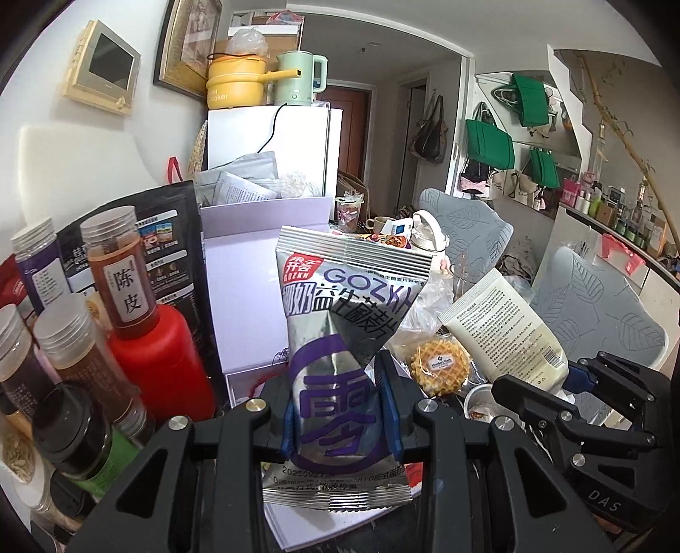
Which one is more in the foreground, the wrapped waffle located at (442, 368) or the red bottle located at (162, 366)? the red bottle
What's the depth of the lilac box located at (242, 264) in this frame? 38.0 cm
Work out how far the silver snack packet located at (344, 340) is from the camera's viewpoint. 8.8 cm
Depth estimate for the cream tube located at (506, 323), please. 13.1 cm
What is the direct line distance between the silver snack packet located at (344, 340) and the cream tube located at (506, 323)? 10.7 cm
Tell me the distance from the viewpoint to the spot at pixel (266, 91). 80.0 cm
